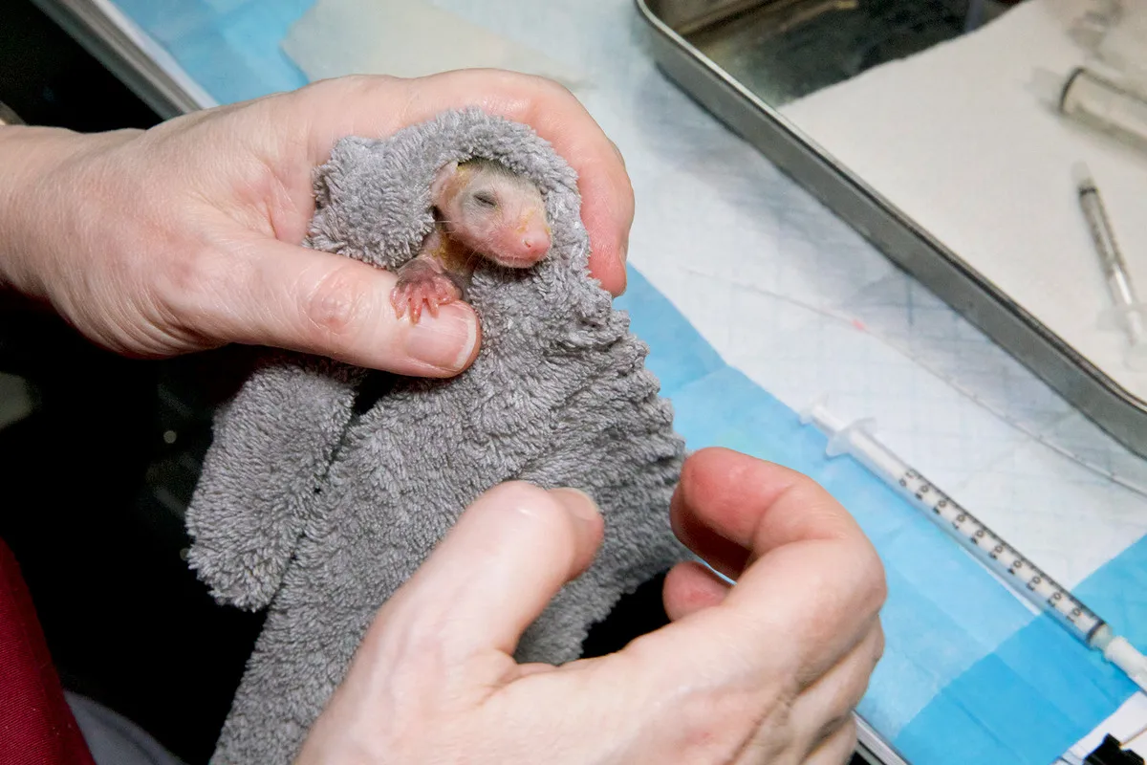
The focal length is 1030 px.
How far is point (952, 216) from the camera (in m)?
0.298
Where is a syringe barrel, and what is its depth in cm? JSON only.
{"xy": [976, 538], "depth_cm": 24.1}
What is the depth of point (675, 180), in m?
0.308
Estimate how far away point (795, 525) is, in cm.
16.3
